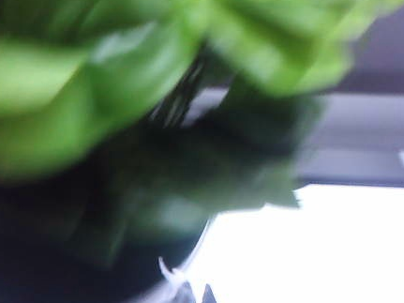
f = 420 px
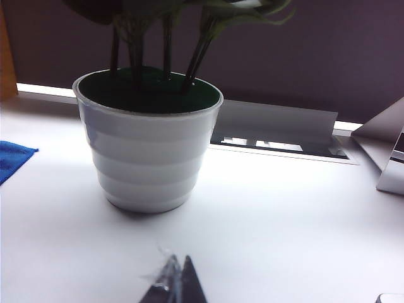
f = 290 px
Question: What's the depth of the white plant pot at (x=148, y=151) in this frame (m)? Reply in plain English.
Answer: Roughly 0.285 m from the viewpoint.

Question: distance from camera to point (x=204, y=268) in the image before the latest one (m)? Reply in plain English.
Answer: It's 0.384 m away.

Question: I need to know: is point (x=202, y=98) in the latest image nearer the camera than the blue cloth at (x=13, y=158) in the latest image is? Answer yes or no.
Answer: yes

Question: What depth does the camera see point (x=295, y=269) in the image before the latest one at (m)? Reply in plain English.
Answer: Around 0.379 m.

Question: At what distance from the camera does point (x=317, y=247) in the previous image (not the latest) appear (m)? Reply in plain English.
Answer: 0.394 m from the camera.

